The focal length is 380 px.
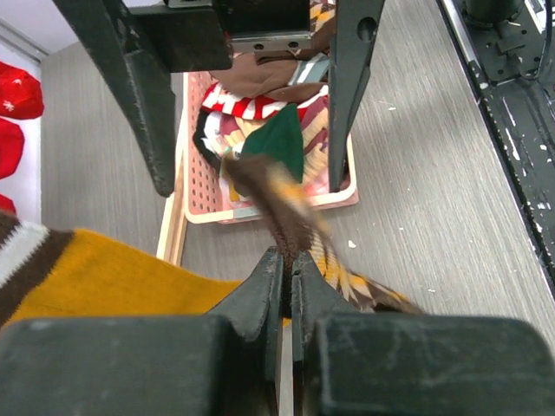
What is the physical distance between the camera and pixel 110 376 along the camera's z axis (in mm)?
31

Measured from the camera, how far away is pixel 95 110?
0.673 meters

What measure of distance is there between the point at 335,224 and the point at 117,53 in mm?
352

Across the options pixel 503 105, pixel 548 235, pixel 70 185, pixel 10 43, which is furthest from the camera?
pixel 10 43

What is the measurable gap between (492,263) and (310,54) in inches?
12.38

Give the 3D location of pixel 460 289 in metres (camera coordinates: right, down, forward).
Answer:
(0.205, 0.091, 0.408)

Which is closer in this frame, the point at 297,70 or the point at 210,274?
the point at 297,70

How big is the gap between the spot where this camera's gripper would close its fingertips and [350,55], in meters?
0.091

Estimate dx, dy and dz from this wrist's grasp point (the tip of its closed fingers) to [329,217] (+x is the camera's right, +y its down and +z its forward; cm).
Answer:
(6.4, -0.6, 33.0)

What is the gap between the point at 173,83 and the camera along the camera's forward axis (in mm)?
627

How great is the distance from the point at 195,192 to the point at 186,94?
0.440 ft

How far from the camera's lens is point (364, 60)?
0.534ft

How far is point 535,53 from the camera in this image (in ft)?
1.404

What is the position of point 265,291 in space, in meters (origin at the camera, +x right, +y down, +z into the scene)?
(-0.003, 0.021, 0.096)

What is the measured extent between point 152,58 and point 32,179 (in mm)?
614

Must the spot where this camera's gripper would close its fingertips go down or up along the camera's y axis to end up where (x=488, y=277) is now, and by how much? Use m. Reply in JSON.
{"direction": "down", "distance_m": 0.058}

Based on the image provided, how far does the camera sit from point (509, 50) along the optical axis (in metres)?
0.437

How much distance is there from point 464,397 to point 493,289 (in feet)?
1.428

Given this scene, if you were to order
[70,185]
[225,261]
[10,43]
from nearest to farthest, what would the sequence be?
1. [225,261]
2. [70,185]
3. [10,43]

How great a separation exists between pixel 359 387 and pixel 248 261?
48.1cm

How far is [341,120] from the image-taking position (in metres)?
0.178

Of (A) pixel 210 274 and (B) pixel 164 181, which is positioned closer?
(B) pixel 164 181

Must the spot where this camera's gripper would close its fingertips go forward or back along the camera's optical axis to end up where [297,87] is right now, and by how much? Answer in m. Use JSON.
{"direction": "forward", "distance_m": 0.278}

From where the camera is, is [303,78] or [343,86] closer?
[343,86]

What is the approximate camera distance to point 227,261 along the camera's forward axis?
1.696 ft

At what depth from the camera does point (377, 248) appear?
17.74 inches

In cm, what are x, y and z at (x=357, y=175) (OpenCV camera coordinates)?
(10.4, -4.2, 48.0)
